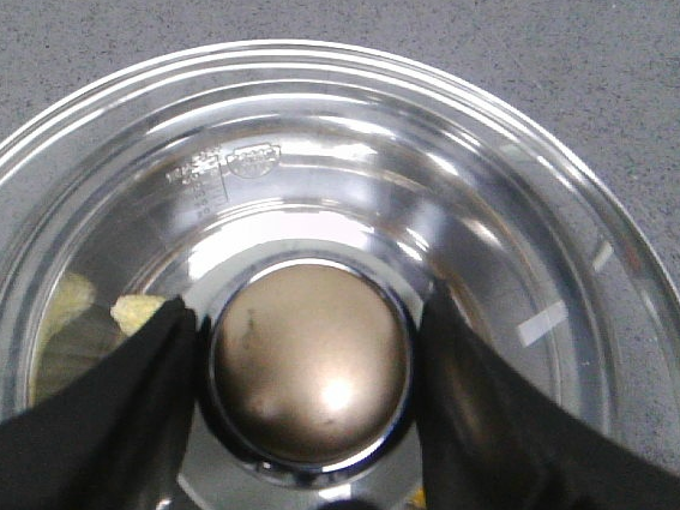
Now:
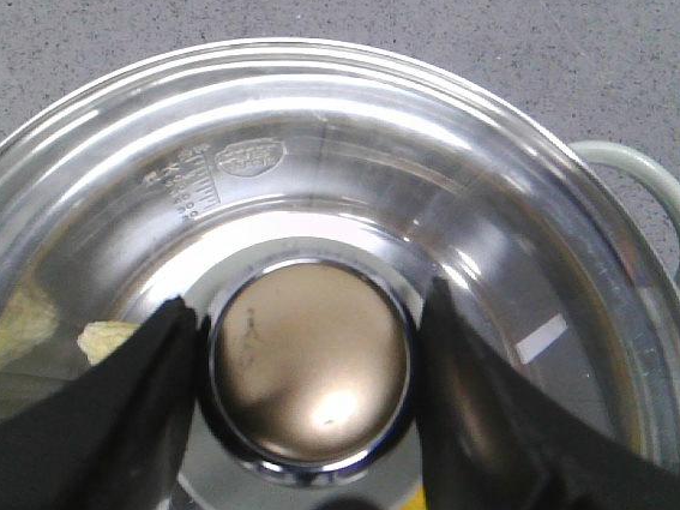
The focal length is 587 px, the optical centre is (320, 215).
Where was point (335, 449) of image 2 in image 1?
moved
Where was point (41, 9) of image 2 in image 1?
[69, 50]
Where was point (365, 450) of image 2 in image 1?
moved
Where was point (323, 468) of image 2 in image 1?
moved
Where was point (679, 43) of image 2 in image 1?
[621, 78]
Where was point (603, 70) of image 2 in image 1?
[555, 100]
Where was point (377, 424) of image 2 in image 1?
moved
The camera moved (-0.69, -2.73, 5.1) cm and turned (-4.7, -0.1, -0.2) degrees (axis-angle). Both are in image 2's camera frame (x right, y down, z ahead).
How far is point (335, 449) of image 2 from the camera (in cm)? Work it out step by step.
Same point in image 1: it moved, so can't triangulate
Depth ≈ 10.6 cm
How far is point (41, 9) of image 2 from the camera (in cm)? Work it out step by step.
Same point in image 1: (69, 50)
Lens distortion: small
Without the rotation = (69, 50) rotated by (4.7, 0.1, 0.2) degrees = (64, -4)
Shift in x = 64 − 41 = 23 px
Pixels from centre = 64 − 320 = -256 px
Depth = (focal length × move right − pixels from centre × move ahead) / shift = (587 × (-0.69) − (-256) × 5.1) / 23 = (-405.03 − (-1305.6)) / 23 = 900.57 / 23 = 39.2 cm
